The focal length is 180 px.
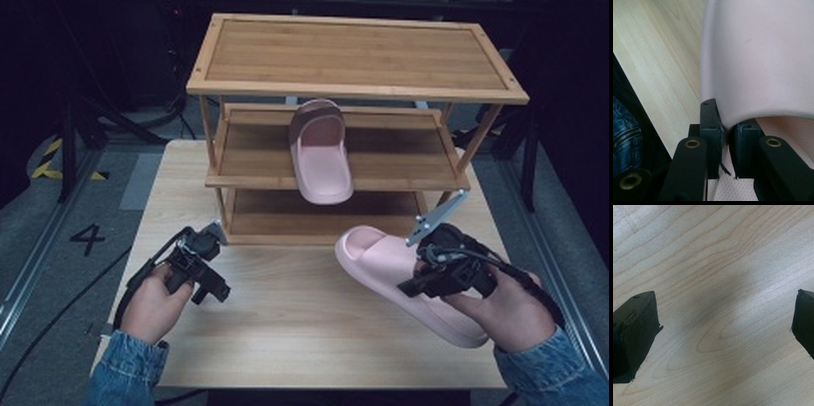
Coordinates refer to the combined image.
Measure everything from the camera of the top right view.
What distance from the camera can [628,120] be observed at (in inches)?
13.14

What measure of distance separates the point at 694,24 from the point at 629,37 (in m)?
0.114

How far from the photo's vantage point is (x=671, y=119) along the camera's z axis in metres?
0.287

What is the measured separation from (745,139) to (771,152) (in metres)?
0.015

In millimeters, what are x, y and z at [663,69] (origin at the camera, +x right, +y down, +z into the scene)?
(-82, -52, 296)

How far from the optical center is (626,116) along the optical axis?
33.8 cm

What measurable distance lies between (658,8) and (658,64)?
0.324ft

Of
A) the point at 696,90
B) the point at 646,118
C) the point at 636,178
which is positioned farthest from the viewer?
the point at 646,118

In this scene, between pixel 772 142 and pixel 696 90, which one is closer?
pixel 772 142

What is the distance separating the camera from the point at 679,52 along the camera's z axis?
0.975 ft

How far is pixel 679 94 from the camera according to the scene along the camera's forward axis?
291mm

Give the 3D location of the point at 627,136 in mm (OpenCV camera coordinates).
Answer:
(-152, 65, 316)

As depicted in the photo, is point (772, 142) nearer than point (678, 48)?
Yes

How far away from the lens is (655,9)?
307 millimetres

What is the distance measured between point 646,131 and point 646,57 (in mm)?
145

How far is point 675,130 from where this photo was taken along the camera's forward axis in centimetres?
28.5

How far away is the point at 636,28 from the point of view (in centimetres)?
30.5

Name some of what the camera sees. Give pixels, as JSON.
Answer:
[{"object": "slipper", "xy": [785, 71]}]
